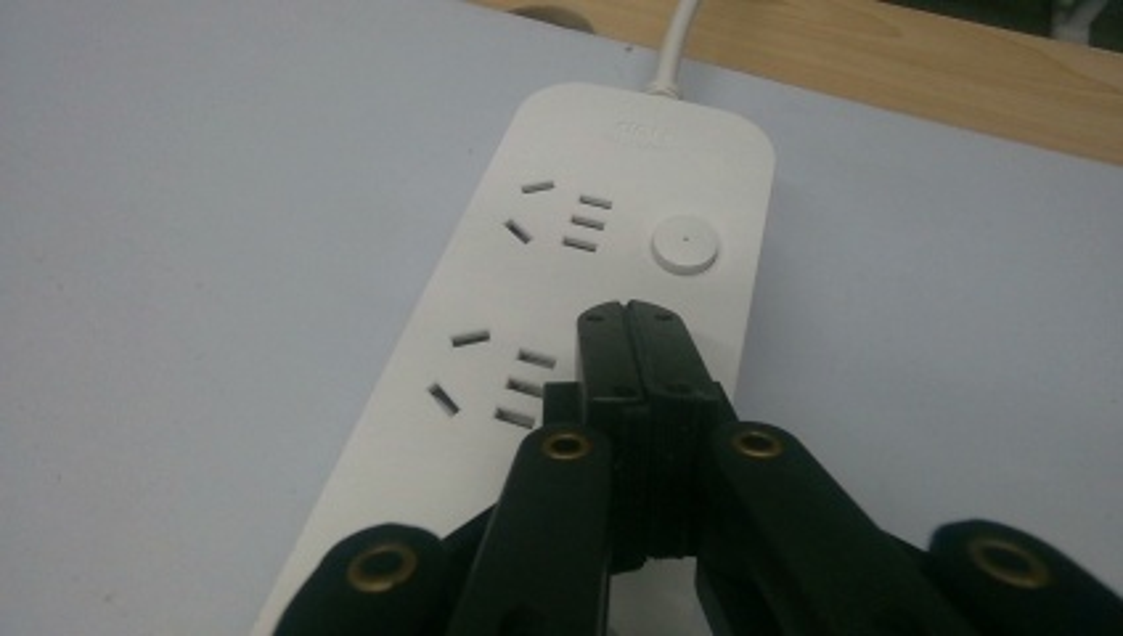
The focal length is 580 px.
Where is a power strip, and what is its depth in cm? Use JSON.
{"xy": [570, 250], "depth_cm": 12.4}
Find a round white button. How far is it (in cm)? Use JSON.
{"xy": [684, 245], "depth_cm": 12.2}
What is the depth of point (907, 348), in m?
0.15
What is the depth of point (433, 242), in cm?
16.2
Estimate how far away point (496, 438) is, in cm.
10.4
